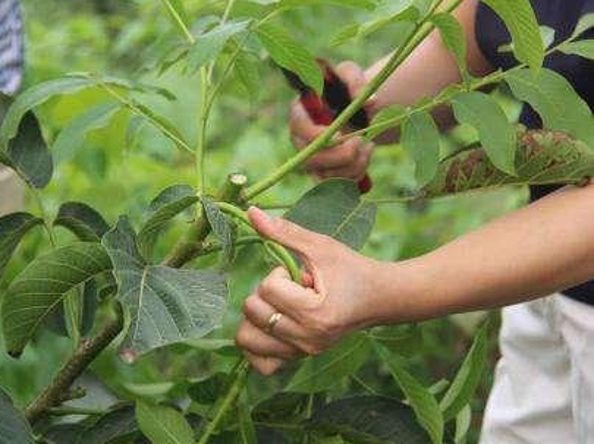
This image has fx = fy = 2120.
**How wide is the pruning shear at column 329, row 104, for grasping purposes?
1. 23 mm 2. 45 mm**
2

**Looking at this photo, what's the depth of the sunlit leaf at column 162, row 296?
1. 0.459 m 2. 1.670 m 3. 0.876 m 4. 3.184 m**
2

